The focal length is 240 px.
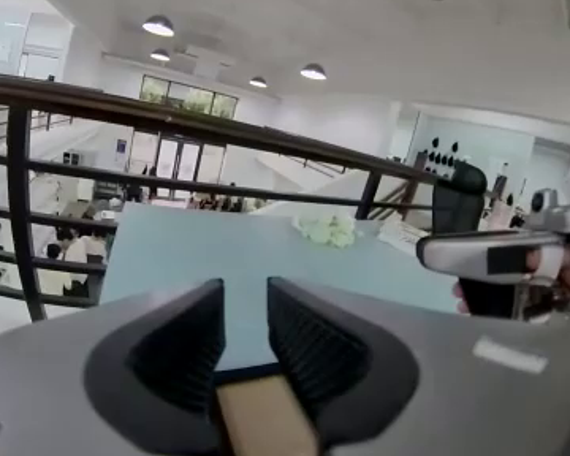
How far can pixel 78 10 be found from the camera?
170.8 centimetres

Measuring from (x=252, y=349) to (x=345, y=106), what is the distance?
526.9 cm

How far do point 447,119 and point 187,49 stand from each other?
5867 mm

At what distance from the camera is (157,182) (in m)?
0.637

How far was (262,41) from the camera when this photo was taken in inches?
157.36

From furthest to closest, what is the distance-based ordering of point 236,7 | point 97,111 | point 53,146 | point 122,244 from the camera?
point 236,7
point 53,146
point 97,111
point 122,244

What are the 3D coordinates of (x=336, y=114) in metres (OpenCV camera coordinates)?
(1.195, -2.420, 4.798)

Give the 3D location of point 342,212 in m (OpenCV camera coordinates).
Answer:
(0.160, -0.038, 0.665)

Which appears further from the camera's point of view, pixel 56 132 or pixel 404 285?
pixel 56 132

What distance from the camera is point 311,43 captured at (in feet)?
12.679

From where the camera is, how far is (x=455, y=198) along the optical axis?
1.268 metres

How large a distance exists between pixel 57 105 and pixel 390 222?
111.8 centimetres

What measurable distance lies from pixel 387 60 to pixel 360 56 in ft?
1.956

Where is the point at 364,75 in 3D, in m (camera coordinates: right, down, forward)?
(1.579, -2.710, 3.727)

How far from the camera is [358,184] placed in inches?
114.13

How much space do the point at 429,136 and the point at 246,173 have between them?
15.434 ft

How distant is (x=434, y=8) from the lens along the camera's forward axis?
2.209 metres

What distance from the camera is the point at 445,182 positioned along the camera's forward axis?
48.78 inches

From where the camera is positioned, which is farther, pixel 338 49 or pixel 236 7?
pixel 338 49

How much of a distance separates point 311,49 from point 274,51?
0.872m

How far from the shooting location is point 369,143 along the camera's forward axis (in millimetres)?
4392

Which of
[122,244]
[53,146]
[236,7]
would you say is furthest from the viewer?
[236,7]

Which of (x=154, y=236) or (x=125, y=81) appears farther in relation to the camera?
(x=125, y=81)
